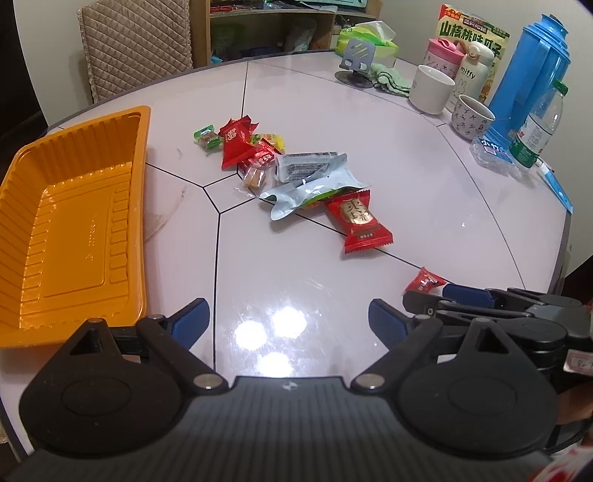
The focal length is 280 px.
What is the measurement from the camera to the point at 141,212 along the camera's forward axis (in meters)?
0.195

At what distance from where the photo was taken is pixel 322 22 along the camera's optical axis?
3.263ft

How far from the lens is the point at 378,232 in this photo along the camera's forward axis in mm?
260

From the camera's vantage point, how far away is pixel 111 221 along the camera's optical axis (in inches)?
10.18

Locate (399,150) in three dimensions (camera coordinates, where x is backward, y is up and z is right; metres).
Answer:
(-0.385, 0.128, 0.168)

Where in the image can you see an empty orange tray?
(70, 223)

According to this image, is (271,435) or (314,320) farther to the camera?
(314,320)

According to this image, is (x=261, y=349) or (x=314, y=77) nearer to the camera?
(x=261, y=349)

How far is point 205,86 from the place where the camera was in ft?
1.466

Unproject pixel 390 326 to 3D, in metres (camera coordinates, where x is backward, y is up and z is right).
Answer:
(-0.111, -0.040, 0.044)

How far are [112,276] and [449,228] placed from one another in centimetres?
38.4

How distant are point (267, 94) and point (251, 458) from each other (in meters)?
0.495

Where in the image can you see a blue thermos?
(530, 78)

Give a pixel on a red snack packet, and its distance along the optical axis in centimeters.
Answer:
(358, 221), 25.8 centimeters

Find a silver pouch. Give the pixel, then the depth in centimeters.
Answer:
[313,182], 28.5 centimeters

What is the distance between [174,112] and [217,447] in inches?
18.05

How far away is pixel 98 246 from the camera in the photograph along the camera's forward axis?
9.43 inches

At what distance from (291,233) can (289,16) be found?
1396 millimetres

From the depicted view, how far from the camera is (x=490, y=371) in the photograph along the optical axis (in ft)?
0.170

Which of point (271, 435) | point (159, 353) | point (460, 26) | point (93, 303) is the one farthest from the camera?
point (460, 26)

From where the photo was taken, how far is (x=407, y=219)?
0.307 metres
